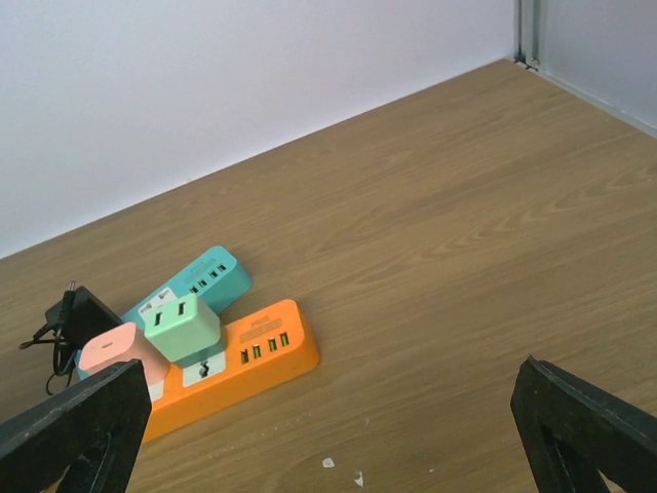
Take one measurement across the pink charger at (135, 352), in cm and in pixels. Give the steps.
True span ≈ 5.8 cm
Endpoints: (86, 343), (166, 359)
Span in the image = √((166 - 86)² + (359 - 343)²) = 82 px
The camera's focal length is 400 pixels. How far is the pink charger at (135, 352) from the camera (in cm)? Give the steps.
Depth = focal length × true span / span in the image = 400 × 5.8 / 82 = 28.3 cm
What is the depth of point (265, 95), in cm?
54.8
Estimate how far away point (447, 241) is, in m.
0.345
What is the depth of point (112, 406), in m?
0.080
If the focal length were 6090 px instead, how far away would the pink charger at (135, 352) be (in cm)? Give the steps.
Depth = focal length × true span / span in the image = 6090 × 5.8 / 82 = 430.8 cm
